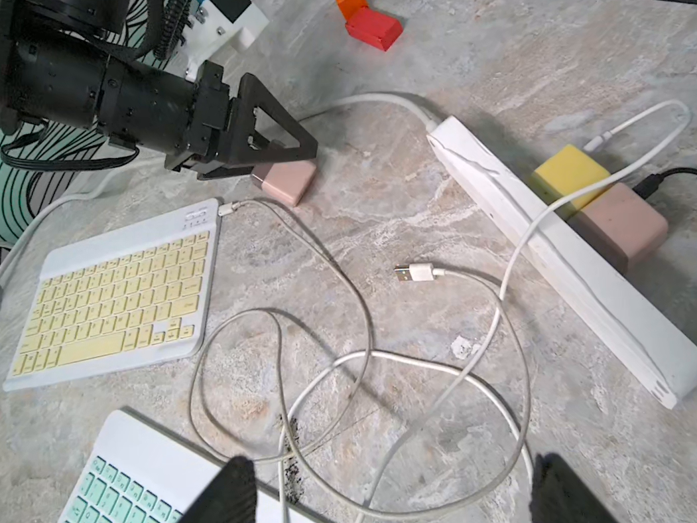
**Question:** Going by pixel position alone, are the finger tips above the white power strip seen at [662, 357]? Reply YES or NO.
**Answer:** NO

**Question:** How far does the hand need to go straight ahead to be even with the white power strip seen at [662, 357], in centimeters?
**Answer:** approximately 10.8 centimeters

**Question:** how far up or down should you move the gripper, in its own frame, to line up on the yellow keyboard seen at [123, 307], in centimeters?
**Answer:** 17.8 centimeters down

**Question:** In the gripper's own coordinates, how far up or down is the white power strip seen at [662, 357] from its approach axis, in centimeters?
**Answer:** 6.4 centimeters down

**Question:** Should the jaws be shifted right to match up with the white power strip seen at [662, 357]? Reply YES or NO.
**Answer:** YES

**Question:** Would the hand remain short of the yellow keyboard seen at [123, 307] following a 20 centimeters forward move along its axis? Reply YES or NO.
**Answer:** YES

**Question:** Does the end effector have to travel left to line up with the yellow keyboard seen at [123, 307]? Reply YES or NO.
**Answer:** YES

